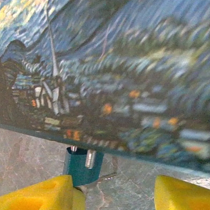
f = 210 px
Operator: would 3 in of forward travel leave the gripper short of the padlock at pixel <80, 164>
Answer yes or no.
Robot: No.
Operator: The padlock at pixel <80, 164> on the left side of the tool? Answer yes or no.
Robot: Yes.
